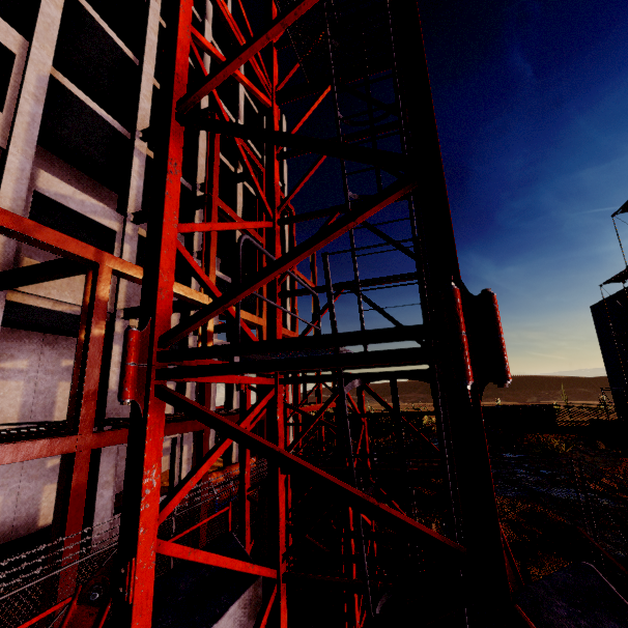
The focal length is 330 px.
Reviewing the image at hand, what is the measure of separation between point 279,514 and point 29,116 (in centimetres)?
1337

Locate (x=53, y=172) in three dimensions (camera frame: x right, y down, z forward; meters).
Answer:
(-11.62, -6.33, 14.97)

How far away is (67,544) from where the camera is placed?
20.9 feet

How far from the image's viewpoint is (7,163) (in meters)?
9.59

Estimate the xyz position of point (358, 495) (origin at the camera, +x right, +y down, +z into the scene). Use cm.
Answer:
(27, 109, 199)

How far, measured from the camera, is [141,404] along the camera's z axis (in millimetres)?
2577

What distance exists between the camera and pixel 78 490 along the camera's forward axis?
664 centimetres

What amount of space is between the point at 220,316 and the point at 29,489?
691 inches

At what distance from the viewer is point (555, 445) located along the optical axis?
74.5 feet

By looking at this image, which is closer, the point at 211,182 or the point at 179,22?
the point at 179,22

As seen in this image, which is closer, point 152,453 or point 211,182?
point 152,453

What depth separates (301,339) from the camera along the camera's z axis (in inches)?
91.5

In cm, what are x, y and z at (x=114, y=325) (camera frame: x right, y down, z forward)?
(-730, 43, 1230)

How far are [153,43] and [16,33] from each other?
24.1 ft

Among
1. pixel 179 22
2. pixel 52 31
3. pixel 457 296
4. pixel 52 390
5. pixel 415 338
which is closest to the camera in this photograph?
pixel 457 296

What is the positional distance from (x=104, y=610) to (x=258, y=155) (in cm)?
2890

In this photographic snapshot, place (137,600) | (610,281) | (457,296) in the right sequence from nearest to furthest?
1. (457,296)
2. (137,600)
3. (610,281)

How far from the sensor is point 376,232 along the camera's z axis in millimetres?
4815

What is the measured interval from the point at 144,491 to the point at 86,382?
18.9 ft

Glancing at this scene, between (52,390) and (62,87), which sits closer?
(62,87)

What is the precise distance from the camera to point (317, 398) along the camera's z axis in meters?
21.8

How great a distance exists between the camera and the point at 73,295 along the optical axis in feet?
36.4

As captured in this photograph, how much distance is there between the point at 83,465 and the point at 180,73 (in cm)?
725
